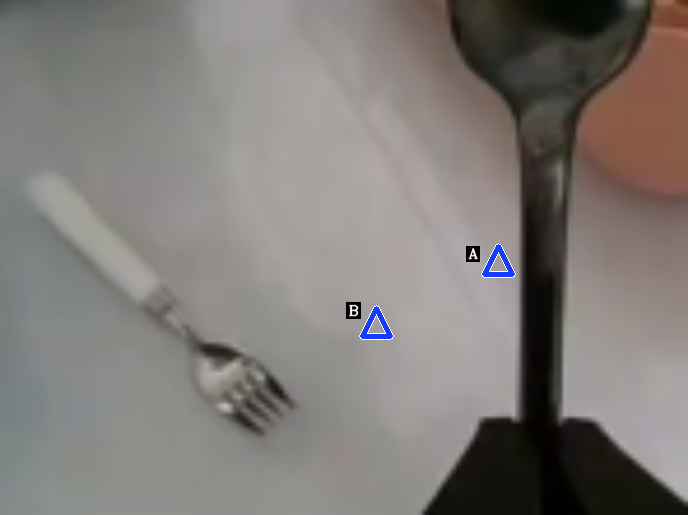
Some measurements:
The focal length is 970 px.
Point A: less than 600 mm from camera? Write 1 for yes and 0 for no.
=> 1
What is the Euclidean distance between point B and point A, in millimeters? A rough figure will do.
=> 58
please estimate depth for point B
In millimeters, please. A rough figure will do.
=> 391
